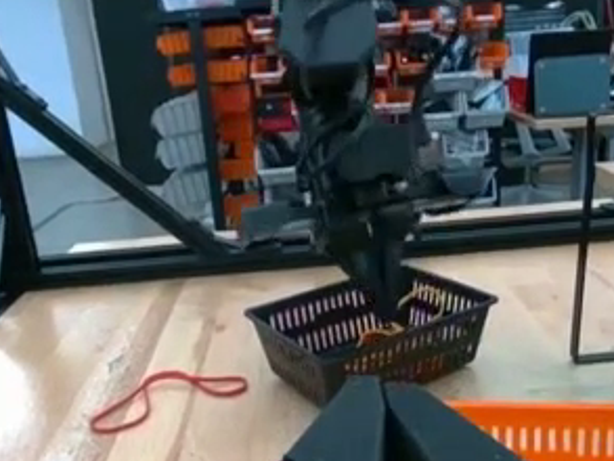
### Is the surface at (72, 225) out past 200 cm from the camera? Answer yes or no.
Yes.

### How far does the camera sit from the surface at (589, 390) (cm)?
45.4 cm.

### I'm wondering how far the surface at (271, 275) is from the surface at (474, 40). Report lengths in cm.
177.2 cm.

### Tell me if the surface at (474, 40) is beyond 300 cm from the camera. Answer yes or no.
No.

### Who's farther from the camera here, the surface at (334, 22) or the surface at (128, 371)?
The surface at (128, 371).

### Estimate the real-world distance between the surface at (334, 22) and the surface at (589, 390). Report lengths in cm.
29.9 cm.

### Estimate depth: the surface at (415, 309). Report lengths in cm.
55.9 cm.

